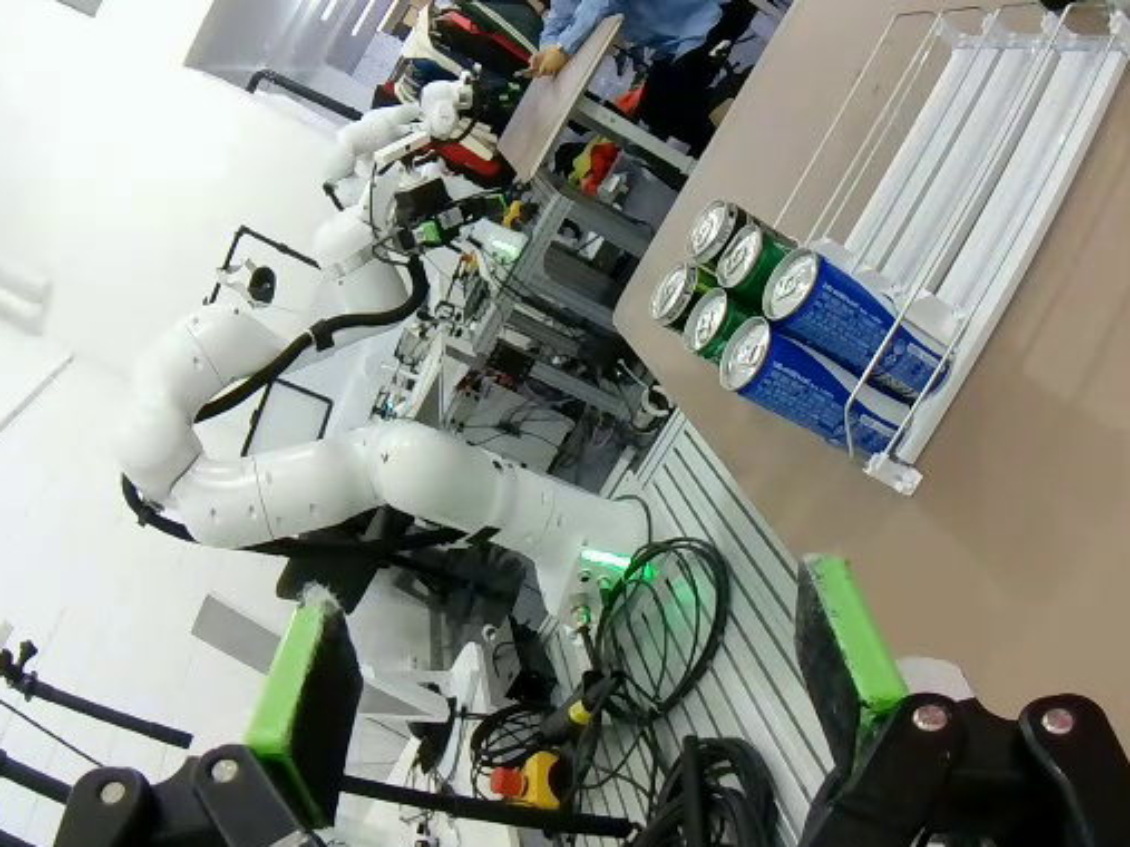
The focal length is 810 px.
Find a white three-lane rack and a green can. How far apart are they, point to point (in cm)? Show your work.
White three-lane rack: at (939, 210), depth ~ 61.4 cm
Green can: at (756, 250), depth ~ 56.7 cm
Gap across the image ~ 16.6 cm
Depth gap = 61.4 - 56.7 = 4.7 cm
Total distance = sqrt(gap across the image**2 + depth gap**2) = sqrt(16.6**2 + 4.7**2) = 17.3 cm
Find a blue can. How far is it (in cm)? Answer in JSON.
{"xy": [767, 366], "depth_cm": 49.5}
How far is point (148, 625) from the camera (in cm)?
295.1
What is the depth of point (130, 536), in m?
3.29
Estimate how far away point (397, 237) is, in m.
0.99
